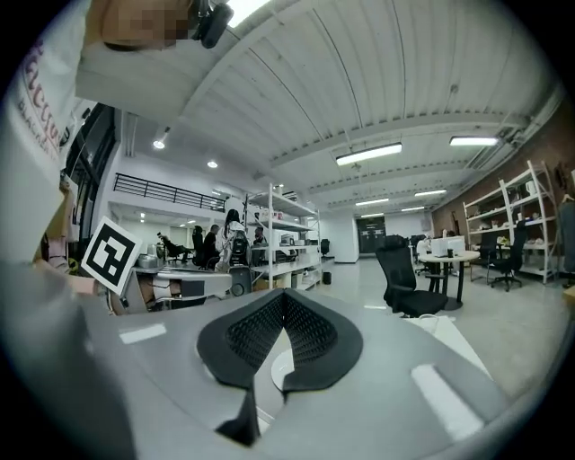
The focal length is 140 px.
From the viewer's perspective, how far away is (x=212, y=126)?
1595 millimetres

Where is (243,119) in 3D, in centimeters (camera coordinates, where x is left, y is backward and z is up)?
(64.4, -161.4, 153.2)

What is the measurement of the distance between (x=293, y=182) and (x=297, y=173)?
0.971 feet

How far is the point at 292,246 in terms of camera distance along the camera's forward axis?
225.2 cm

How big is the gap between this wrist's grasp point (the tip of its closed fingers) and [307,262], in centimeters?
281.1

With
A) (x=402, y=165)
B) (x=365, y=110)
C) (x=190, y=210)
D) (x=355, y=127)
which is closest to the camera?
(x=365, y=110)

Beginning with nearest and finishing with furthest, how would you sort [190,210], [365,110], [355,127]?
1. [365,110]
2. [355,127]
3. [190,210]

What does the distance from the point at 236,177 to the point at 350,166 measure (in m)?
4.996

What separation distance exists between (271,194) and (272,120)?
1109mm

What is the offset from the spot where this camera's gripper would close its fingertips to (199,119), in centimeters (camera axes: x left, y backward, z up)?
(123.3, -130.1, 152.3)

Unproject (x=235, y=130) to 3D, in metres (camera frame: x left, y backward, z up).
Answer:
(0.822, -1.824, 1.498)

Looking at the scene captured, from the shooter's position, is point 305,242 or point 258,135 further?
point 305,242

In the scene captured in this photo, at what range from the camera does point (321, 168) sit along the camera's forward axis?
3.026 metres

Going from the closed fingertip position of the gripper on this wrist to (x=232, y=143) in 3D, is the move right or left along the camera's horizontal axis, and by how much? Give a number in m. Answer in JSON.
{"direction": "left", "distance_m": 0.897}

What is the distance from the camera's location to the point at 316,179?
3572mm

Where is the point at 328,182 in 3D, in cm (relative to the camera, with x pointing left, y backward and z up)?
(-119.4, -377.1, 122.7)

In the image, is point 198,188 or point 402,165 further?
point 198,188

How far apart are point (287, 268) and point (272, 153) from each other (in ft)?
7.224

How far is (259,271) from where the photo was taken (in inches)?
74.48

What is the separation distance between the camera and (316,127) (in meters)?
1.804

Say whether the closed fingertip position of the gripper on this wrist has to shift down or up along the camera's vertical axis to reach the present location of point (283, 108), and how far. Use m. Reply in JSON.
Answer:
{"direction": "up", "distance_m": 1.607}

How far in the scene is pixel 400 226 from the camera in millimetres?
4812

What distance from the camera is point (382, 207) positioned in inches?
199.72

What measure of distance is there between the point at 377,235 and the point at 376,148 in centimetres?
470.3

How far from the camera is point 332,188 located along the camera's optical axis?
381.9 centimetres

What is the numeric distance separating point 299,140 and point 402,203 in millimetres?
5267
